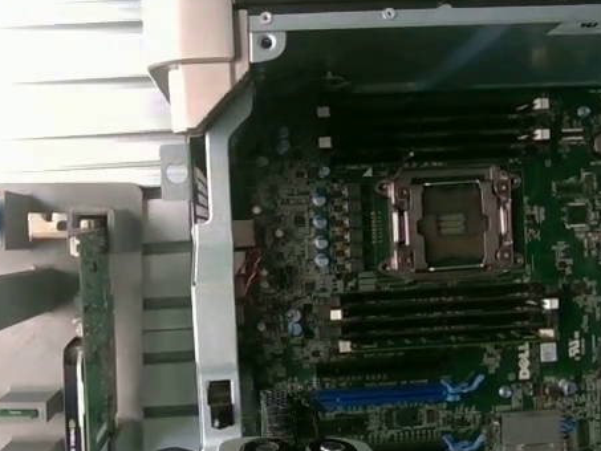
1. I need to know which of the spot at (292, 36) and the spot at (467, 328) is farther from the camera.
The spot at (467, 328)
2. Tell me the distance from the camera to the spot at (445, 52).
Approximately 29.1 centimetres
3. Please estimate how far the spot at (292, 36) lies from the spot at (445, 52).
Approximately 11.1 centimetres
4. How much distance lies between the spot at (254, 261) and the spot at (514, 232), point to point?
Approximately 18.3 centimetres
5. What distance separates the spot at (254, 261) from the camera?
Approximately 34.9 centimetres
